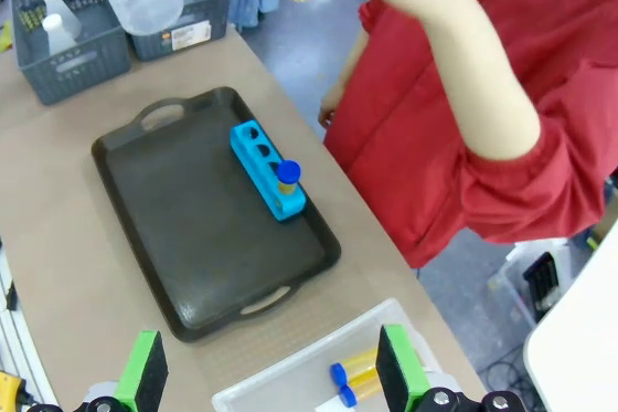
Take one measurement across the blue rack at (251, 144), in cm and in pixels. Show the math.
Physical span ≈ 17.5 cm
Opposite edges: (239, 125), (295, 214)
Span in the image = √((295 − 239)² + (214 − 125)²) = 105 px
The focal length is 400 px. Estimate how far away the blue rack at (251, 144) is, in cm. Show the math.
Distance from the camera = focal length × physical span ÷ span in the image = 400 × 17.5 ÷ 105 = 66.7 cm
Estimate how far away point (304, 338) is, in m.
0.583
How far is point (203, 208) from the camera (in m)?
0.647
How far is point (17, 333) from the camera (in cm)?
66.8
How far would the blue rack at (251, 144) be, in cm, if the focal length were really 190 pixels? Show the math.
Distance from the camera = focal length × physical span ÷ span in the image = 190 × 17.5 ÷ 105 = 31.7 cm
